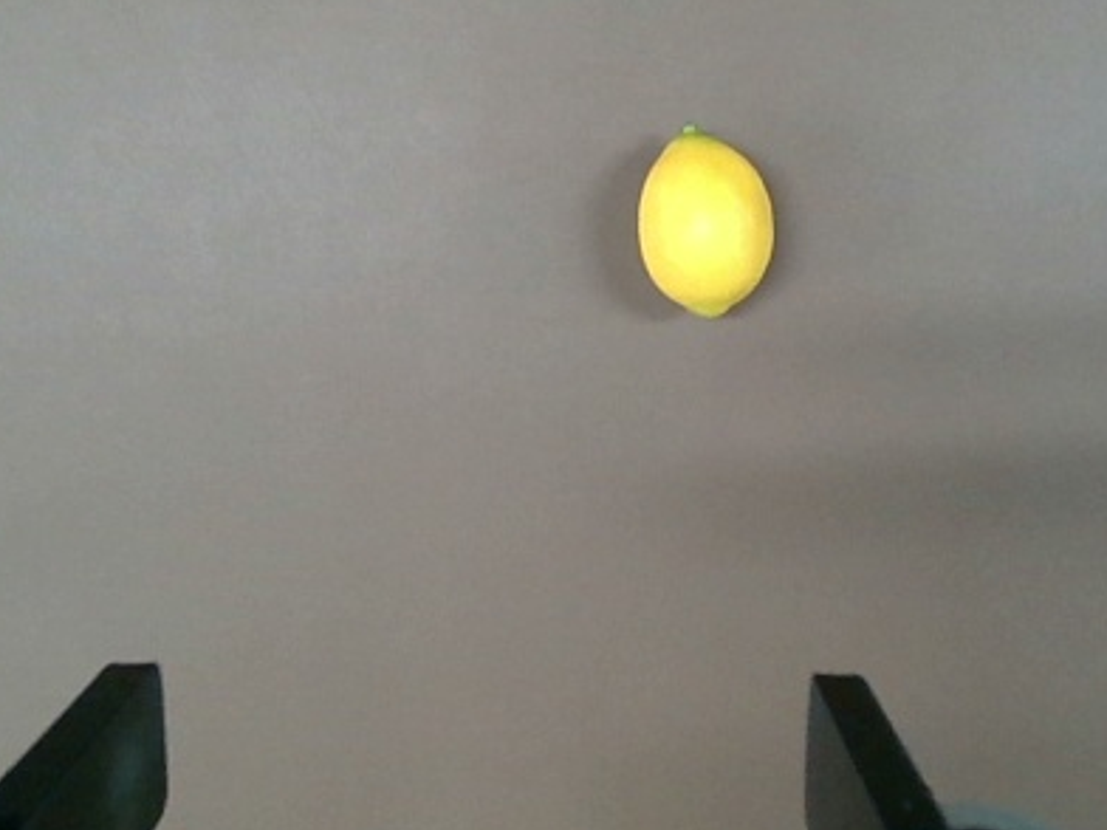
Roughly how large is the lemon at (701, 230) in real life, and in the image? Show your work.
Physical span ≈ 7.8 cm
Endpoints: (669, 296), (741, 152)
Span in pixels = √((741 − 669)² + (296 − 152)²) = 161 px
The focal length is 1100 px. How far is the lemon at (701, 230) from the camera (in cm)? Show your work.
Depth = focal length × physical span ÷ span in pixels = 1100 × 7.8 ÷ 161 = 53.3 cm
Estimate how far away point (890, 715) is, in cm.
57.3
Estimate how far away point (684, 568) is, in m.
0.572
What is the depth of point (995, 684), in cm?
57.1
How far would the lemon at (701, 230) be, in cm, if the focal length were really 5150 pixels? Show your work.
Depth = focal length × physical span ÷ span in pixels = 5150 × 7.8 ÷ 161 = 249.5 cm
